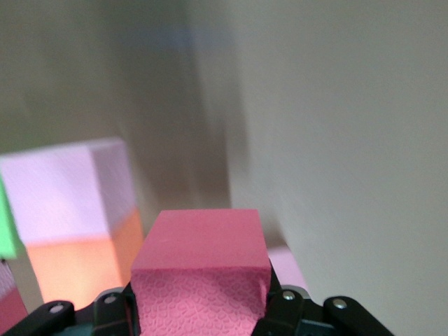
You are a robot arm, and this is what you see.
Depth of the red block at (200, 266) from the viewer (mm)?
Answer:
I'd say 109 millimeters.
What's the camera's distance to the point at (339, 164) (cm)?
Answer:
Roughly 23.8 centimeters from the viewpoint.
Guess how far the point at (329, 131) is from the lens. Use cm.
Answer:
Close to 23.2 centimeters.
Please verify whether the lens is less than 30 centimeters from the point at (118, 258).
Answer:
yes
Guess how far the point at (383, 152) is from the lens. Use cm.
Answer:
The camera is 23.6 centimeters from the point at (383, 152).
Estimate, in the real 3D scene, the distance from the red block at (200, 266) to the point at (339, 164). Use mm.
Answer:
About 176 millimeters, straight-line.
